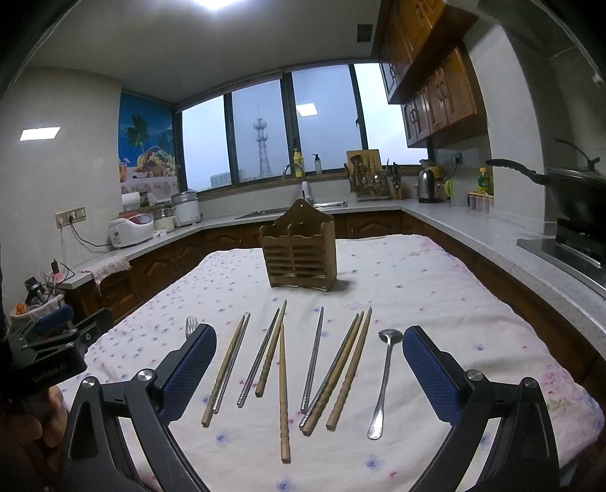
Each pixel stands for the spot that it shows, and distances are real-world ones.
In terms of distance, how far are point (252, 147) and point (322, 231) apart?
208.8 centimetres

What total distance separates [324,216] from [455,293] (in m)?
0.31

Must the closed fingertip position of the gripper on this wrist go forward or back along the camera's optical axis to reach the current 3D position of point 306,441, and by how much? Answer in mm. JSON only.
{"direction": "forward", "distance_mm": 37}

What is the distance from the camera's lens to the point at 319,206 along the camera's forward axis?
185.0 cm

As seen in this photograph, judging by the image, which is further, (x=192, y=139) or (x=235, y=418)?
(x=192, y=139)

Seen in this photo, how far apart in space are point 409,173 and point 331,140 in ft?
2.59

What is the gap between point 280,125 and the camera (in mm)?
2030

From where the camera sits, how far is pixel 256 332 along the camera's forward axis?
358 mm

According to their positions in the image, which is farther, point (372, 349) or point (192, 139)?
point (192, 139)

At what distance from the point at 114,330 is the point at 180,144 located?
100.11 inches

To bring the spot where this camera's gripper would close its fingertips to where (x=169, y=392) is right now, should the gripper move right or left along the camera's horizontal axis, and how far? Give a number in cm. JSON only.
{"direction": "left", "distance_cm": 4.7}

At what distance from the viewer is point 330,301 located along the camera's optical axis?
437mm

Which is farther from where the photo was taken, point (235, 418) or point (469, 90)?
point (469, 90)

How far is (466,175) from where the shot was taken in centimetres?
132.7

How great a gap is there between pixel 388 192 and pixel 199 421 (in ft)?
6.32

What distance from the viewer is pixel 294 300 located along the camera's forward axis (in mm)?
453

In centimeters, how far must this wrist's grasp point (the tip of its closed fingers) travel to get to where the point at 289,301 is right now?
32.7

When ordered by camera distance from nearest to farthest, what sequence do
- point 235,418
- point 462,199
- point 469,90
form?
point 235,418, point 469,90, point 462,199

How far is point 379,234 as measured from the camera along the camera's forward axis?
1493mm

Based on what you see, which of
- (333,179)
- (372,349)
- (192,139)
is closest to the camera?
(372,349)

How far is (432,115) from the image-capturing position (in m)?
1.13

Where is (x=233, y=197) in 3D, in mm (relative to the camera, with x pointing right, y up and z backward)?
(-719, 598, -2144)

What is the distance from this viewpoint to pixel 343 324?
355 millimetres

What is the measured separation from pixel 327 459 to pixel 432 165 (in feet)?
7.45

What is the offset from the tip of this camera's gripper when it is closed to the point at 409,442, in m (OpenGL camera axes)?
(0.089, -0.126, -0.015)

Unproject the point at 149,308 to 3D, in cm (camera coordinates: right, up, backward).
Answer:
(-38.5, -12.1, -46.6)

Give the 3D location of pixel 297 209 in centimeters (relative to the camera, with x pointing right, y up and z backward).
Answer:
(-2.3, 11.3, -52.2)
